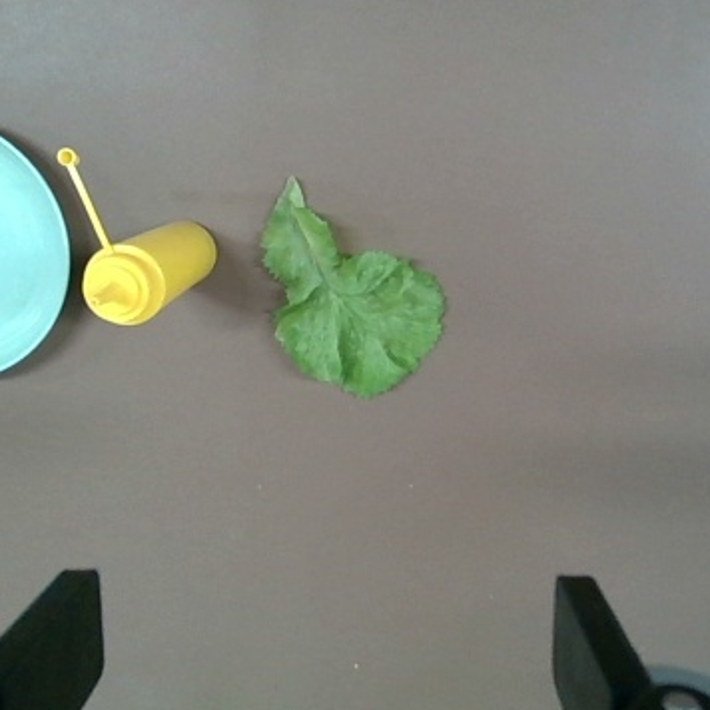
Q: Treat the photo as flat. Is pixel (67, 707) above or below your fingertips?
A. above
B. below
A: B
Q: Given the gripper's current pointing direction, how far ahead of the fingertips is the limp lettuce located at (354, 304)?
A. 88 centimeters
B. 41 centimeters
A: B
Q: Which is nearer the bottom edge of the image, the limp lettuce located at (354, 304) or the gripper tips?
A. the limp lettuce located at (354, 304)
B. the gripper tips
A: B
